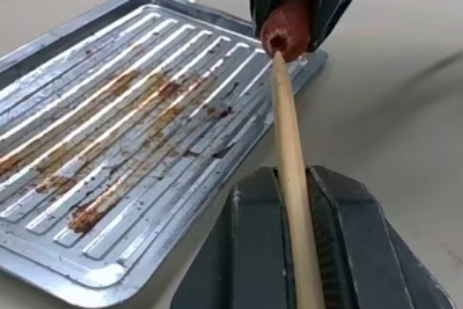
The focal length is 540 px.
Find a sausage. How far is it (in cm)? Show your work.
Position in the image: (287, 27)
Opposite edges: (271, 12), (310, 32)
Apparent size = sqrt((310 - 271)^2 + (32 - 12)^2) = 44 px
Physical size ≈ 1.6 cm
Depth = focal length * physical size / apparent size = 540 * 1.6 / 44 = 19.6 cm
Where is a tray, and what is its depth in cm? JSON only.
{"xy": [65, 164], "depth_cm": 22.8}
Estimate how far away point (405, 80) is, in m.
0.328
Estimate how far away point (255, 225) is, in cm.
7.5
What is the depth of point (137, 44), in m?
0.319
